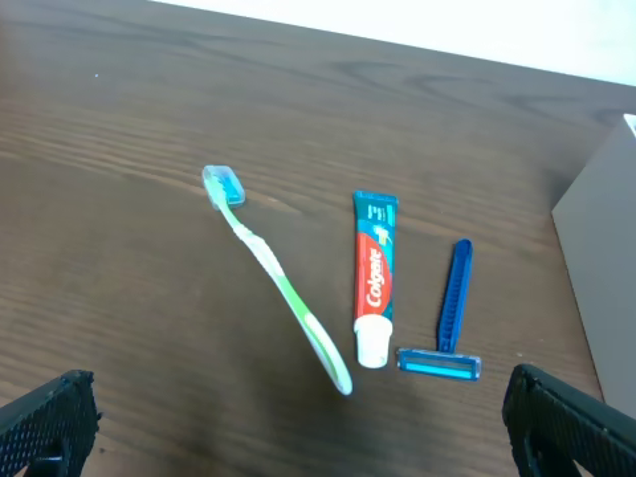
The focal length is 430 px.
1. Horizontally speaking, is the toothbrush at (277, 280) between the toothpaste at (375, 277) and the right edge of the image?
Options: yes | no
no
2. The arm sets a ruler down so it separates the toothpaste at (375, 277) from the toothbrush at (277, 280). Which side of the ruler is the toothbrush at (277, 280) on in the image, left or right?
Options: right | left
left
